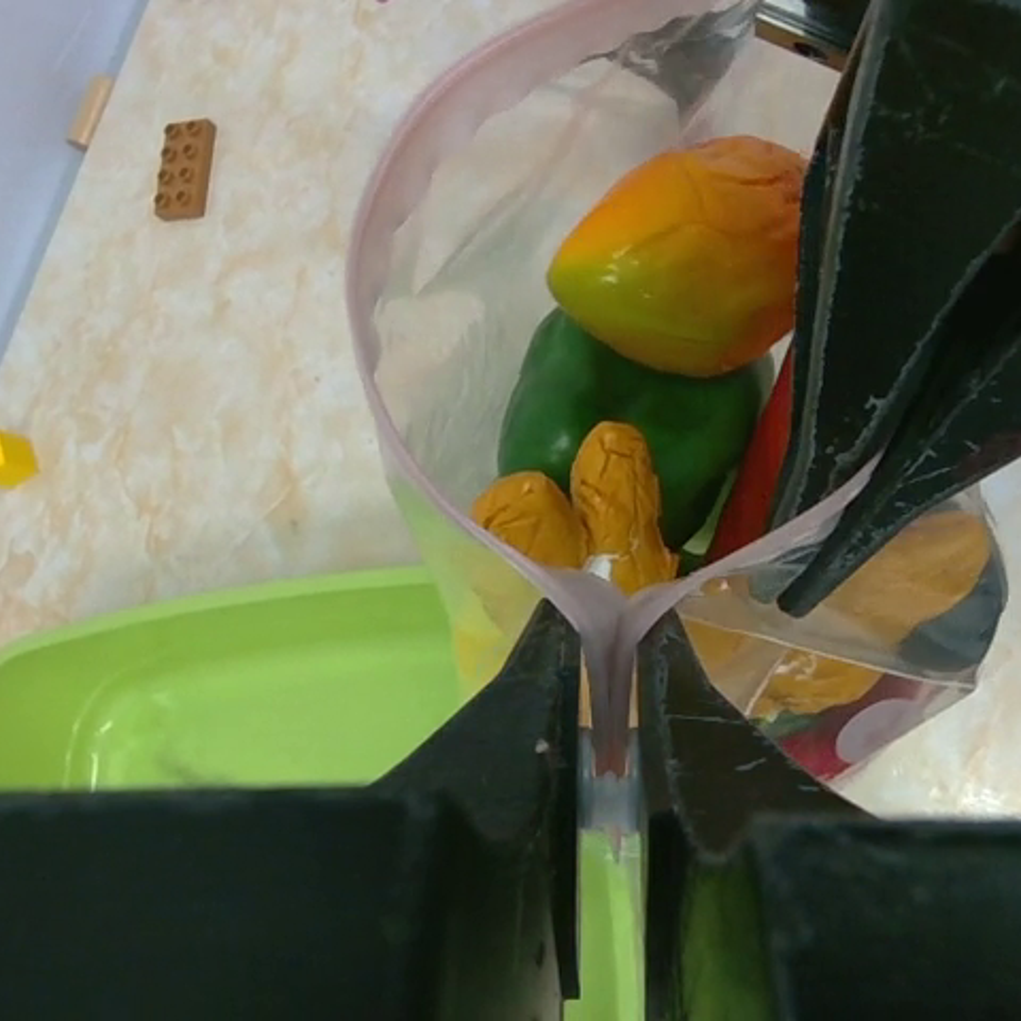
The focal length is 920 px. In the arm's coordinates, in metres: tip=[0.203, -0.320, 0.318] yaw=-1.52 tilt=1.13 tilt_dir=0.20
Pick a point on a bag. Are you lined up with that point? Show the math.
Bag: pixel (892, 647)
Spot straight below the gripper: (803, 697)
Error right in the picture ≈ 0.043 m
Error up in the picture ≈ 0.002 m
Picture right, in the arm's axes = (cos(yaw), sin(yaw)) = (cos(-1.52), sin(-1.52)) = (0.051, -0.999)
Picture up, in the arm's axes = (-sin(yaw), cos(yaw)) = (0.999, 0.051)
Move = error right × picture right + error up × picture up = 0.043 × (0.051, -0.999) + 0.002 × (0.999, 0.051) = (0.004, -0.043) m
Goal = tip + move = (0.203, -0.320) + (0.004, -0.043) = (0.207, -0.363) m
Length of the move = √(0.004² + (-0.043)²) = 0.043 m
Lined up (within 0.02 m)? 0.043 ≥ 0.02, so no
